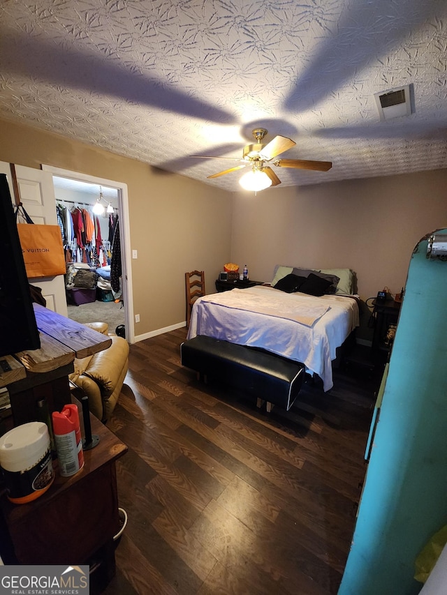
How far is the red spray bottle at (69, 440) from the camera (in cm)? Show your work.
Endpoints: (64, 405), (73, 475)
True size ≈ 22.4 cm
Apparent size = √((73 - 64)² + (475 - 405)²) = 71 px
Focal length ≈ 240 px
Depth = focal length × true size / apparent size = 240 × 22.4 / 71 = 75.7 cm
